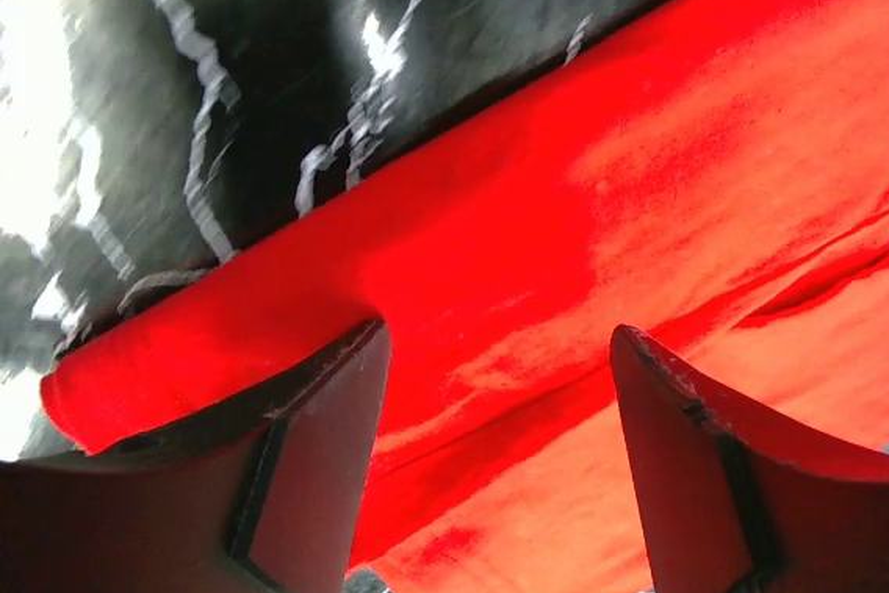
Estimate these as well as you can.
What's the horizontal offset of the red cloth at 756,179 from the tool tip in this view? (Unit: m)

0.070 m right

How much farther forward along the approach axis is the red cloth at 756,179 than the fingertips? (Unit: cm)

4.1 cm

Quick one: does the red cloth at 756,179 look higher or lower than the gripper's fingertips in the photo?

higher

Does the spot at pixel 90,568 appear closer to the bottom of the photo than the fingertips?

yes

